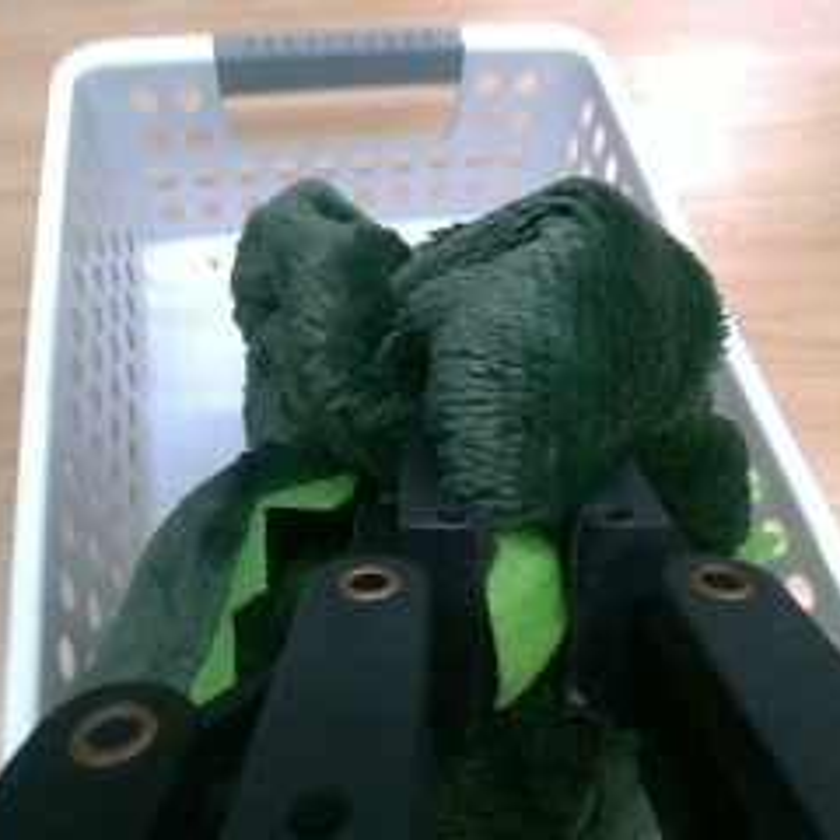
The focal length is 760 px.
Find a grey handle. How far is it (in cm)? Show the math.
Location: (337, 57)
Edge pixels: (218, 66), (463, 58)
Apparent size = √((463 - 218)² + (66 - 58)²) = 245 px
Physical size ≈ 7.8 cm
Depth = focal length · physical size / apparent size = 760 · 7.8 / 245 = 24.2 cm
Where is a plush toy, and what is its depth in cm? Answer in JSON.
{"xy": [523, 369], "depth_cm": 8.8}
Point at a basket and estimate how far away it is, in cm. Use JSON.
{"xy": [92, 316], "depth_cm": 21.0}
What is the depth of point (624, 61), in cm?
37.2
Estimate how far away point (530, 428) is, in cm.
8.7
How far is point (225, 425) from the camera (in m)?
0.252
